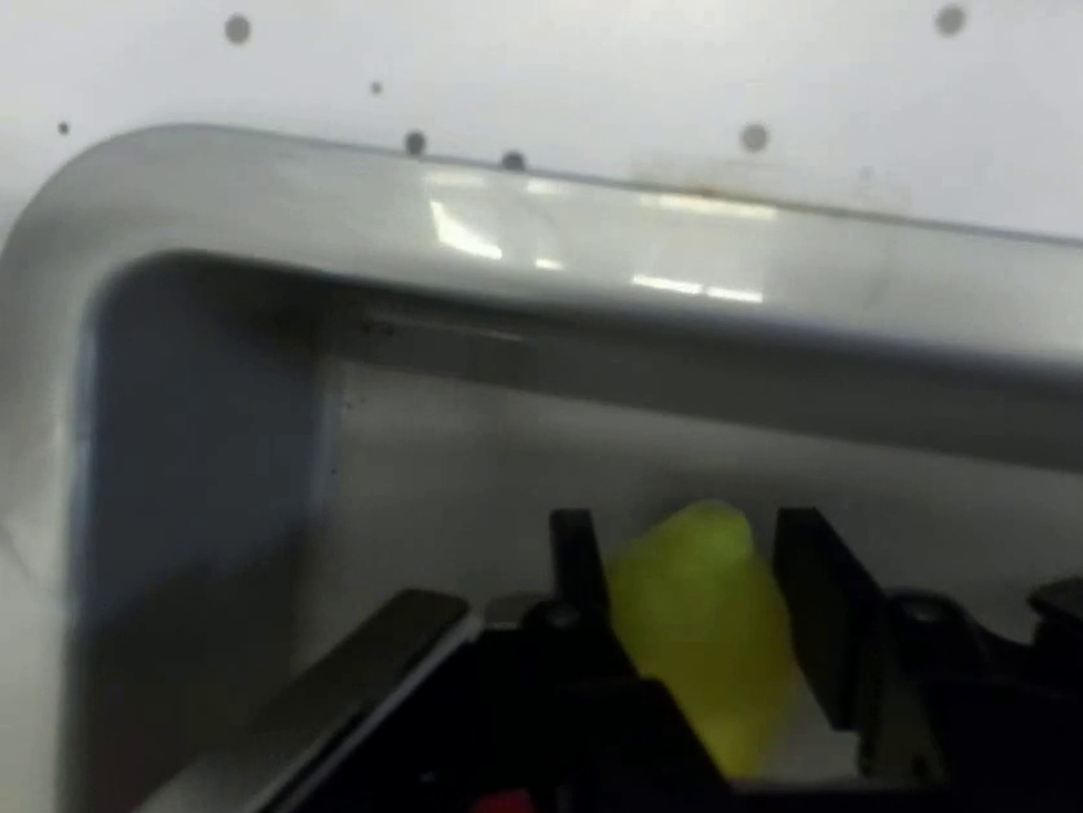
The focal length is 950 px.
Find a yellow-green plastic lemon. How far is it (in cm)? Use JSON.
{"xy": [701, 623], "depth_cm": 14.8}
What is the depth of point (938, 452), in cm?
17.6
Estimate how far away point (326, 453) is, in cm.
19.7
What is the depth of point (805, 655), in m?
0.149
